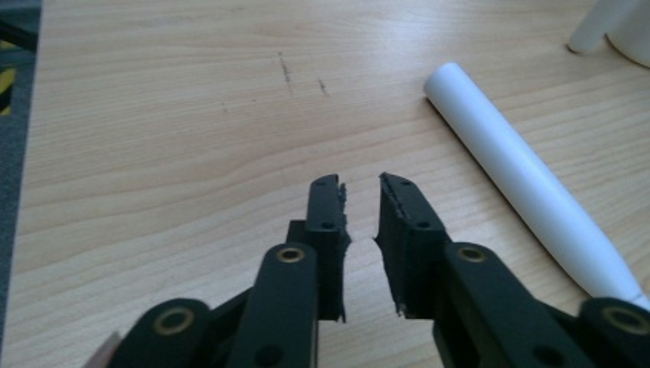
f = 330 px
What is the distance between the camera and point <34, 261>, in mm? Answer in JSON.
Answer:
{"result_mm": 147}
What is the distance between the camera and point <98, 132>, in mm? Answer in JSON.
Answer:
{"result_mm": 184}
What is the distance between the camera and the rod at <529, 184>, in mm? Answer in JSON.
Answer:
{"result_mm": 168}
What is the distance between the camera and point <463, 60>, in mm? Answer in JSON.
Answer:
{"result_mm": 240}
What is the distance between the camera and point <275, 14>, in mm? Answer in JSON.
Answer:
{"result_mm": 250}
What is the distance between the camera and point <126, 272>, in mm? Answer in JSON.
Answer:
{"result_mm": 148}
